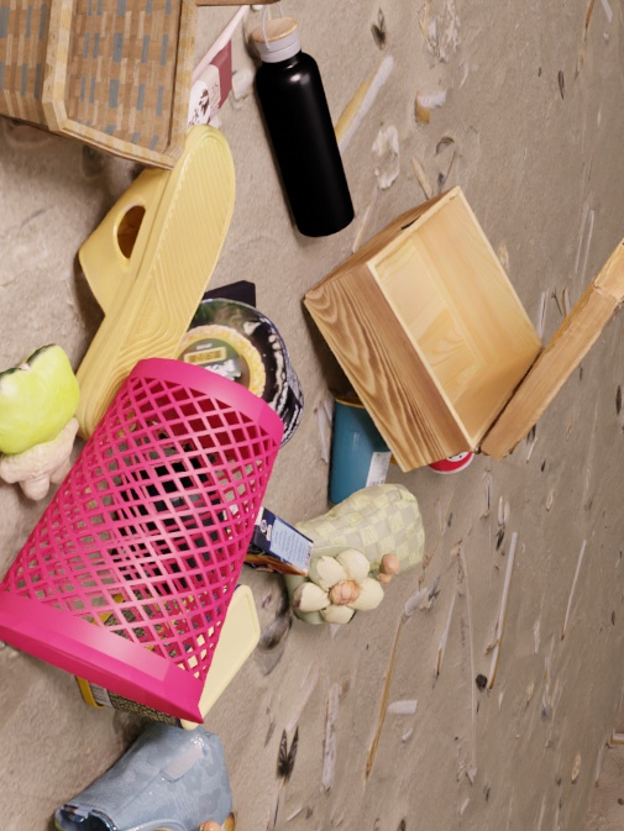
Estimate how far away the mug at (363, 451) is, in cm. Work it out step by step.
Edges: (343, 397), (335, 505)
Physical span ≈ 12.4 cm
Apparent span = √((343 − 335)² + (505 − 397)²) = 108 px
Focal length ≈ 1130 px
Depth = focal length × physical span / apparent span = 1130 × 12.4 / 108 = 129.7 cm
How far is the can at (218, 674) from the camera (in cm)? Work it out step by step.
Edges: (85, 703), (256, 604)
Physical span ≈ 17.0 cm
Apparent span = √((256 − 85)² + (703 − 604)²) = 198 px
Depth = focal length × physical span / apparent span = 1130 × 17.0 / 198 = 97.0 cm
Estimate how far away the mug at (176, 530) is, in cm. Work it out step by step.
Edges: (176, 445), (176, 592)
Physical span ≈ 12.6 cm
Apparent span = 592 − 445 = 147 px
Depth = focal length × physical span / apparent span = 1130 × 12.6 / 147 = 96.9 cm
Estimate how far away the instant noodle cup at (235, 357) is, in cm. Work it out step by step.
Edges: (193, 314), (304, 403)
Physical span ≈ 12.4 cm
Apparent span = √((304 − 193)² + (403 − 314)²) = 142 px
Depth = focal length × physical span / apparent span = 1130 × 12.4 / 142 = 98.7 cm
